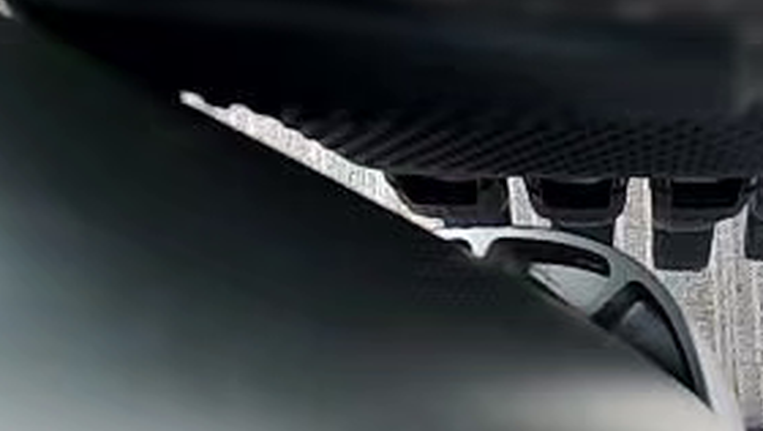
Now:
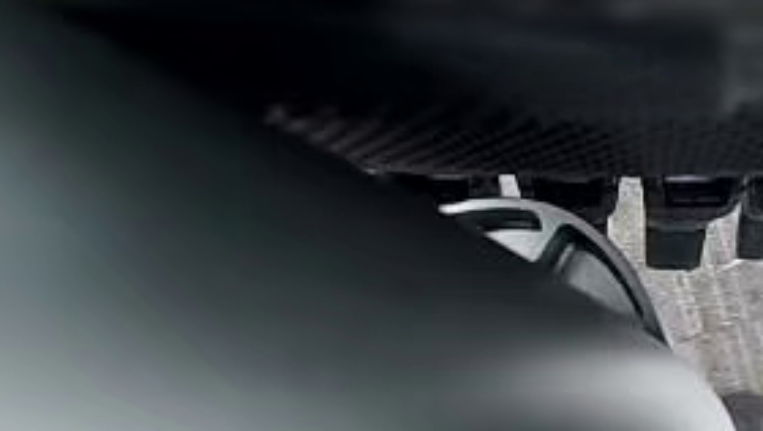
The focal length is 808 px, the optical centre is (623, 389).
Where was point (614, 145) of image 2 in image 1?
on the gripper
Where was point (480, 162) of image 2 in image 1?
on the gripper
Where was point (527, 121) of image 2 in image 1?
on the gripper
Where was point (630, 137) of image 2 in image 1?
on the gripper
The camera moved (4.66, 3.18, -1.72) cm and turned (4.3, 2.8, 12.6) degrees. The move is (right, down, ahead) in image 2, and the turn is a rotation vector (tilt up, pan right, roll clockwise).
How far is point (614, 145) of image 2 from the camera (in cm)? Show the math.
In image 1: it moves with the camera, so can't triangulate
Depth: about 7.5 cm
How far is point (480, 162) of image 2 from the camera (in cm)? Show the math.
In image 1: it moves with the camera, so can't triangulate
Depth: about 8.3 cm
